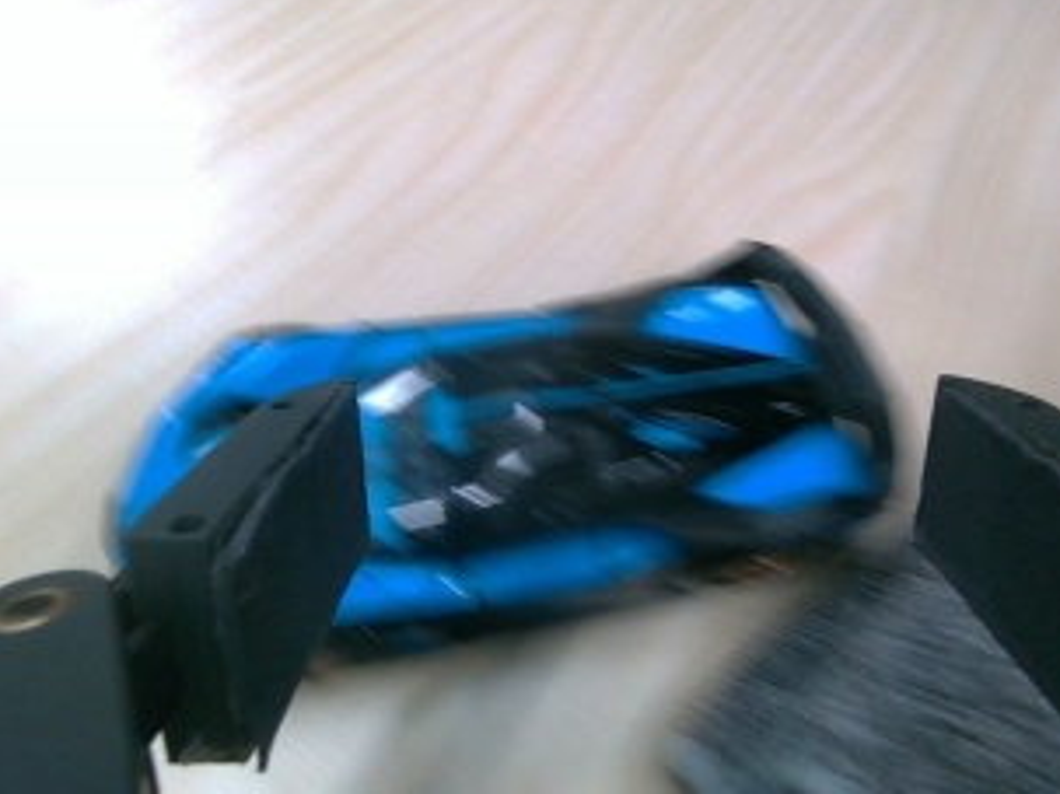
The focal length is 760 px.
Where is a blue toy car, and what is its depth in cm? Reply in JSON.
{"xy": [620, 438], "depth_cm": 14.2}
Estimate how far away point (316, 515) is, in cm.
8.3
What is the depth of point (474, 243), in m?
0.21
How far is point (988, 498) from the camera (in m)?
0.08
